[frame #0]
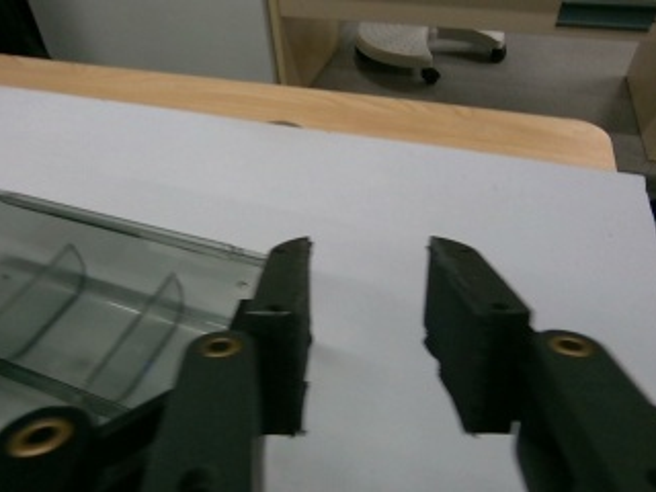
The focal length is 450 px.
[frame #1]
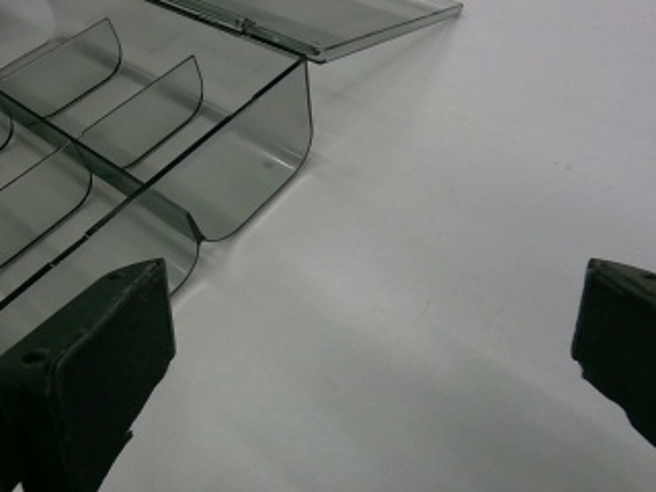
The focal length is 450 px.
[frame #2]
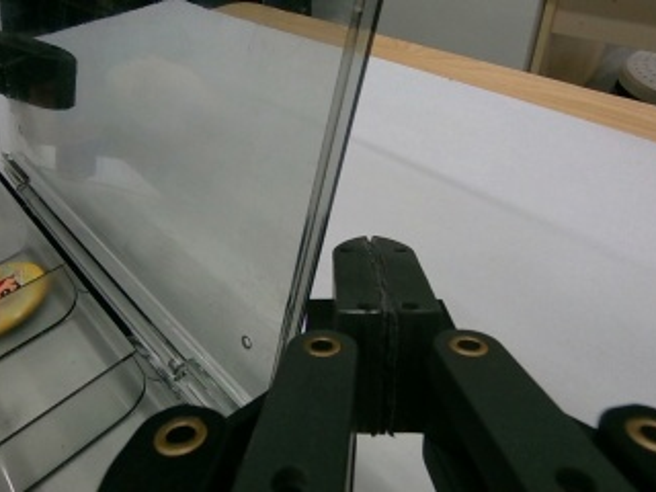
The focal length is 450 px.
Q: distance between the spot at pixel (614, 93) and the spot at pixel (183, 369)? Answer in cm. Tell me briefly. Close to 183.0 cm.
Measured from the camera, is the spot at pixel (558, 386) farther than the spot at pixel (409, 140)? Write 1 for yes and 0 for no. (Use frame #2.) 0
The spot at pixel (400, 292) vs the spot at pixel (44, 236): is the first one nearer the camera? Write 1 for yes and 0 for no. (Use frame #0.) 1
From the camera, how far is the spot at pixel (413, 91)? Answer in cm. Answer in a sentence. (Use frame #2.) That's 32.6 cm.
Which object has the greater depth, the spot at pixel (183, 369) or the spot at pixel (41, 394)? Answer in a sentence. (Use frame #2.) The spot at pixel (41, 394) is the more distant one.
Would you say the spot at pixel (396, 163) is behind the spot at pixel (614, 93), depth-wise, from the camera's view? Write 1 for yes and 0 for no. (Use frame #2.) 0
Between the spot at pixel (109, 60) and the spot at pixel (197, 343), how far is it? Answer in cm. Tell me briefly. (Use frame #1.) Roughly 16.8 cm in a straight line.
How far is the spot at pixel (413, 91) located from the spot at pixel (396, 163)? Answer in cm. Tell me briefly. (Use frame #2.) Approximately 9.8 cm.
